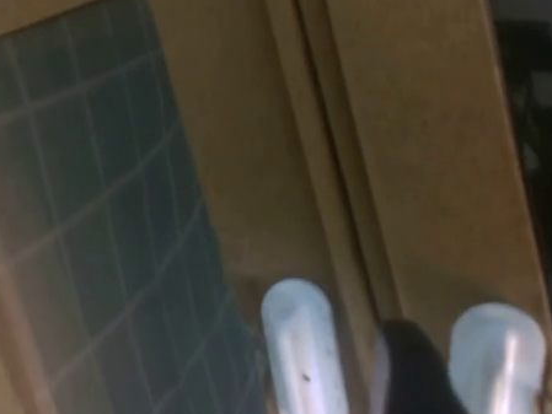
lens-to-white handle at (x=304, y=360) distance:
15.8 cm
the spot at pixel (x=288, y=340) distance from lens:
15.7 cm
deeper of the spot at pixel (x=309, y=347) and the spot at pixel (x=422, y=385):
the spot at pixel (x=309, y=347)
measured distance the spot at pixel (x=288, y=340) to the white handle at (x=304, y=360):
0.6 cm
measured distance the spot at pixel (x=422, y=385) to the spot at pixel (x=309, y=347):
7.0 cm
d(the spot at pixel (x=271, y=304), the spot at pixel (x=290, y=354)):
1.2 cm
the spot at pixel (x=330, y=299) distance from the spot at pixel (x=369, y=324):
1.0 cm
